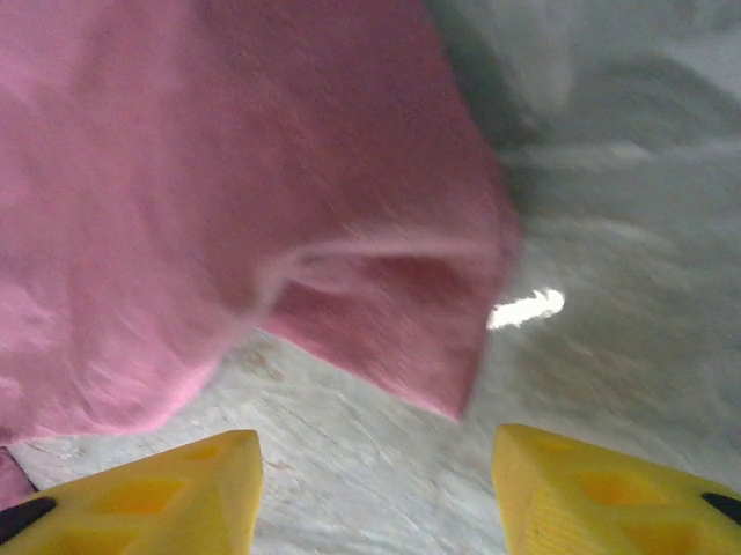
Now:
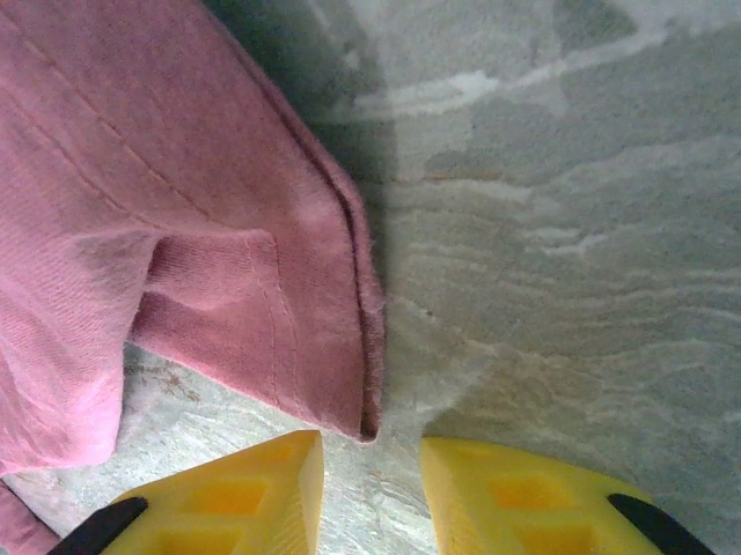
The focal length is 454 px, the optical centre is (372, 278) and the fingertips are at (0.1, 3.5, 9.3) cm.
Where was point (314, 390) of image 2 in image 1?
[420, 374]
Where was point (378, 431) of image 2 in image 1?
[468, 414]
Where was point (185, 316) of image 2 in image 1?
[305, 299]
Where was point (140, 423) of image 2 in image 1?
[205, 399]
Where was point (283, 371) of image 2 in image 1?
[394, 359]
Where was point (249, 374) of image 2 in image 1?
[357, 356]
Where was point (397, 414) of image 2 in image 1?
[485, 399]
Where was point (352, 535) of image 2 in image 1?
[405, 511]
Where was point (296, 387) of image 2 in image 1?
[405, 373]
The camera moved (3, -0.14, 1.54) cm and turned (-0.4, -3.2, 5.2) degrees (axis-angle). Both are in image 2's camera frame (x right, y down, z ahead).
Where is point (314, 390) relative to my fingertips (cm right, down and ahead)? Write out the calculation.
Same point in image 1: (420, 374)
Lens distortion: small
With the camera's turn undone = (420, 374) rotated by (0.4, 3.2, -5.2) degrees = (454, 366)
Disparity in x = 454 - 314 = 140 px
Pixels from centre = 454 - 372 = 82 px
Depth = (focal length × move right - pixels from centre × move ahead) / disparity = (454 × 3 - 82 × 1.54) / 140 = (1362 - 126.28) / 140 = 1235.72 / 140 = 8.8 cm
Right of the camera = (x - centre x) × depth / focal length = (314 - 372) × 8.8 / 454 = -1.1 cm
Down from the camera = (y - centre y) × depth / focal length = (390 - 278) × 8.8 / 454 = 2.2 cm
From the fingertips = (right, down, depth) - fingertips = (-1.1, 2.2, 8.8) - (0.1, 3.5, 9.3) = (-1.2, -1.3, -0.5) cm
Would the fingertips close on that exact spot? maybe
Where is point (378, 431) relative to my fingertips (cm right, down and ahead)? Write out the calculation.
Same point in image 1: (468, 414)
Lens distortion: small
With the camera's turn undone = (468, 414) rotated by (0.4, 3.2, -5.2) degrees = (507, 402)
Disparity in x = 507 - 378 = 129 px
Pixels from centre = 507 - 372 = 135 px
Depth = (focal length × move right - pixels from centre × move ahead) / disparity = (454 × 3 - 135 × 1.54) / 129 = (1362 - 207.9) / 129 = 1154.1 / 129 = 8.9 cm
Right of the camera = (x - centre x) × depth / focal length = (378 - 372) × 8.9 / 454 = 0.1 cm
Down from the camera = (y - centre y) × depth / focal length = (431 - 278) × 8.9 / 454 = 3.0 cm
From the fingertips = (right, down, depth) - fingertips = (0.1, 3.0, 8.9) - (0.1, 3.5, 9.3) = (0.0, -0.5, -0.4) cm
Would the fingertips close on that exact spot? yes
